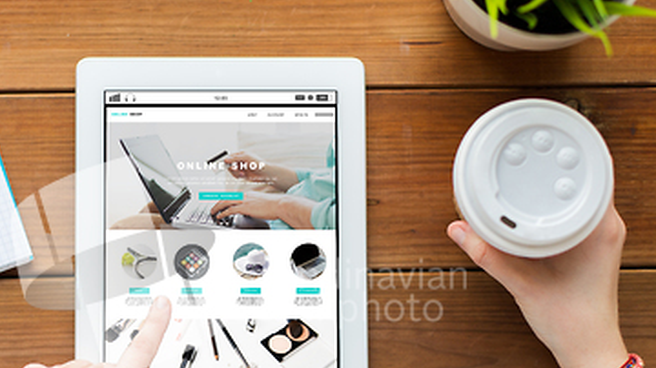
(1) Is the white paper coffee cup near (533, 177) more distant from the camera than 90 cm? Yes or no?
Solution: no
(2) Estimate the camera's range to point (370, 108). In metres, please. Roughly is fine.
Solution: Its depth is about 0.46 m.
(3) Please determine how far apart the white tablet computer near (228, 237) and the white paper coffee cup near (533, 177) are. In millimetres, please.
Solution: 183 mm or so.
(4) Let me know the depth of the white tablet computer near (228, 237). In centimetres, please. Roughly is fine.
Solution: Depth: 44 cm.
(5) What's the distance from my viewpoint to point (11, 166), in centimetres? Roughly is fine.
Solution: That's 46 cm.
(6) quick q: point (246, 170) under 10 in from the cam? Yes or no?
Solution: no
